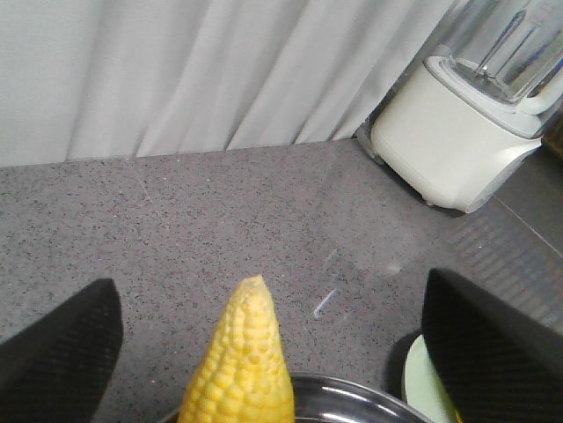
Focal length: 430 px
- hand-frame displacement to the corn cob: 1 centimetre left, 4 centimetres down, 1 centimetre forward.
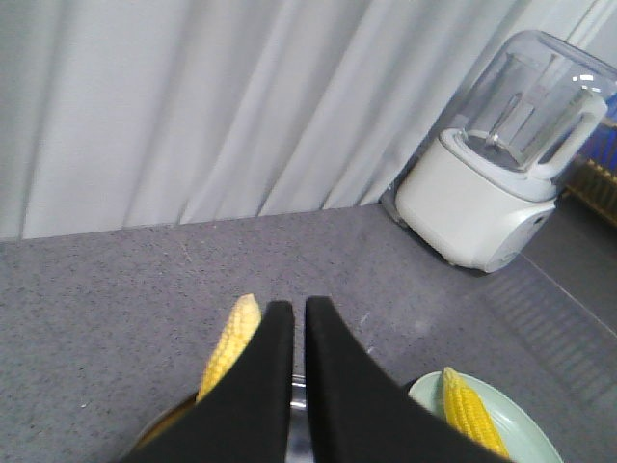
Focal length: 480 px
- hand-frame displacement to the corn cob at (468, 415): 18 centimetres right, 31 centimetres down, 27 centimetres forward.
